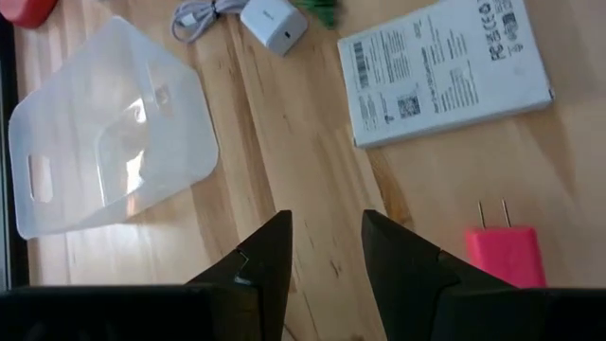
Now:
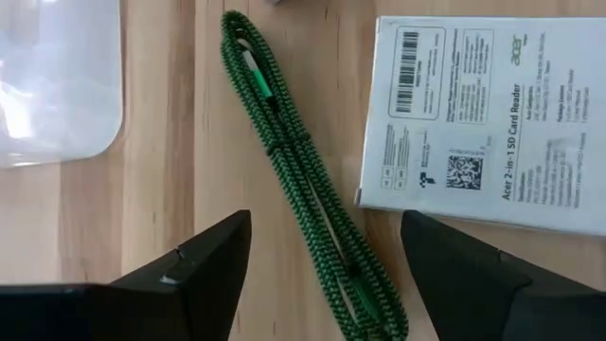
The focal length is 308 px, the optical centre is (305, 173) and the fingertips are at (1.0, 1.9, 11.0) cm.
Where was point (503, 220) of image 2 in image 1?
[439, 125]
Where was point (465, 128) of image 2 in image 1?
[401, 82]
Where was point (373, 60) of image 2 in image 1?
[341, 65]
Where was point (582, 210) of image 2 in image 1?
[481, 102]
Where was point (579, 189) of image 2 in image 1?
[476, 91]
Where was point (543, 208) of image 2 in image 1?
[460, 110]
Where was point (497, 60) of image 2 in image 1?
[408, 39]
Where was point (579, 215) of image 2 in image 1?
[481, 106]
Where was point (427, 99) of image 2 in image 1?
[376, 75]
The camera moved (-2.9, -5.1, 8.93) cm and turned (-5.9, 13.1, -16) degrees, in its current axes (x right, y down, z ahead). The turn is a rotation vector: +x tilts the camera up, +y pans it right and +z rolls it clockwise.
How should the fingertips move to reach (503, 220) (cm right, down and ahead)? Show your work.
In image 1: (439, 125)
Lens distortion: small
Corrected for the turn = (439, 125) rotated by (5.9, -13.1, 16) degrees = (375, 124)
Disparity in x = 375 - 503 = -128 px
Pixels from centre = 375 - 305 = 70 px
Depth = (focal length * move right - pixels from centre * move ahead) / disparity = (308 * (-2.9) - 70 * 8.93) / (-128) = (-893.2 - 625.1) / (-128) = -1518.3 / (-128) = 11.9 cm
Right of the camera ≈ 7.8 cm
Down from the camera ≈ 1.8 cm
From the fingertips = (right, down, depth) - fingertips = (7.8, 1.8, 11.9) - (1.0, 1.9, 11.0) = (6.8, -0.1, 0.9) cm
Between the fingers? no
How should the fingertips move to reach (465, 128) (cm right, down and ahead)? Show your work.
In image 1: (401, 82)
Lens distortion: small
Corrected for the turn = (401, 82) rotated by (5.9, -13.1, 16) degrees = (355, 73)
Disparity in x = 355 - 465 = -110 px
Pixels from centre = 355 - 305 = 50 px
Depth = (focal length * move right - pixels from centre * move ahead) / disparity = (308 * (-2.9) - 50 * 8.93) / (-110) = (-893.2 - 446.5) / (-110) = -1339.7 / (-110) = 12.2 cm
Right of the camera = (x - centre x) * depth / focal length = (465 - 305) * 12.2 / 308 = 6.3 cm
Down from the camera = (y - centre y) * depth / focal length = (128 - 173) * 12.2 / 308 = -1.8 cm
From the fingertips = (right, down, depth) - fingertips = (6.3, -1.8, 12.2) - (1.0, 1.9, 11.0) = (5.3, -3.7, 1.2) cm
Between the fingers? no
